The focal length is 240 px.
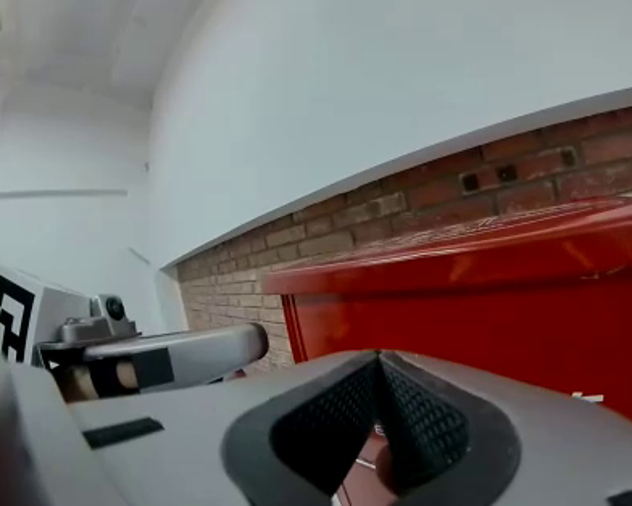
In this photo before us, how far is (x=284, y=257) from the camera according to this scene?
2.913ft

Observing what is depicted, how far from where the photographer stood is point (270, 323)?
3.395 feet

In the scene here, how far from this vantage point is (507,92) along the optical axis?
0.736ft

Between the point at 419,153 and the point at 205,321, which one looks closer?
the point at 419,153

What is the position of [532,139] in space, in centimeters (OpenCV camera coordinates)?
(38.2, -20.3, 29.5)

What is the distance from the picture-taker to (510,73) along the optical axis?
214 millimetres

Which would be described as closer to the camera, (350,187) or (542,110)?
(542,110)

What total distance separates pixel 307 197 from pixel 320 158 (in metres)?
0.101

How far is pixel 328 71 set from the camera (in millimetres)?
457

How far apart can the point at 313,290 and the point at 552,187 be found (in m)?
0.439

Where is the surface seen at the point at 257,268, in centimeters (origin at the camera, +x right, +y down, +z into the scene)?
(-24.3, 6.4, 104.1)

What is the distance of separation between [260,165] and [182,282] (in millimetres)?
1713

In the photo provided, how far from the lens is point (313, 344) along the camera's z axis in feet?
0.784

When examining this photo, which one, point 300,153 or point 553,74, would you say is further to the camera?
point 300,153

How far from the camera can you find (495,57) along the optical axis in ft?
0.728

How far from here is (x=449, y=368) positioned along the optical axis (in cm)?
8.8

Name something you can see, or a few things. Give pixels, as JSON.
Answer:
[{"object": "box", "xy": [515, 289]}]

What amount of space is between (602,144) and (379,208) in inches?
19.33
